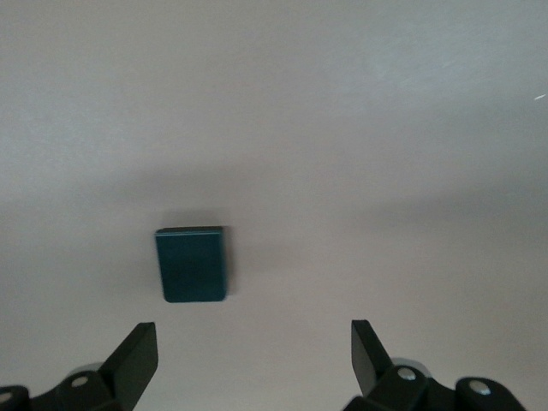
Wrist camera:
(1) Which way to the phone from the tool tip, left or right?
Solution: Confirmed: left.
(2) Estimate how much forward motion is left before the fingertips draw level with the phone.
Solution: About 18.7 centimetres.
